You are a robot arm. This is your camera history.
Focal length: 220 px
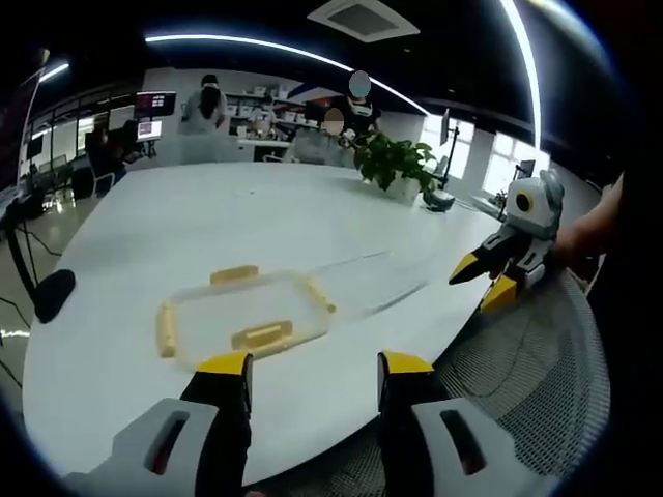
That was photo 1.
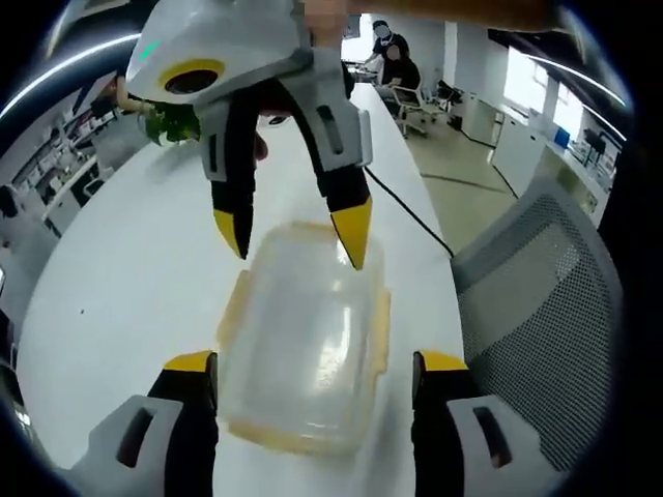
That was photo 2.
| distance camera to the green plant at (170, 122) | 15.6 inches |
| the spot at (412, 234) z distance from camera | 11.2 inches |
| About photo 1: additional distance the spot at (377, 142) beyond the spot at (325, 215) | 9.5 inches |
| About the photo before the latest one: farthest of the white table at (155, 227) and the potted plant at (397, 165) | the potted plant |
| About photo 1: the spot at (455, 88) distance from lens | 121.5 inches |
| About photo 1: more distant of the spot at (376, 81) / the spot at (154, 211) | the spot at (376, 81) |
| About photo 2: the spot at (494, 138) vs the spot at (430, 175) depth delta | 21.7 inches |
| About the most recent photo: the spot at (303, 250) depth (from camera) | 10.8 inches |
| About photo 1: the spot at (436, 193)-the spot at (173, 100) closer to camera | the spot at (436, 193) |
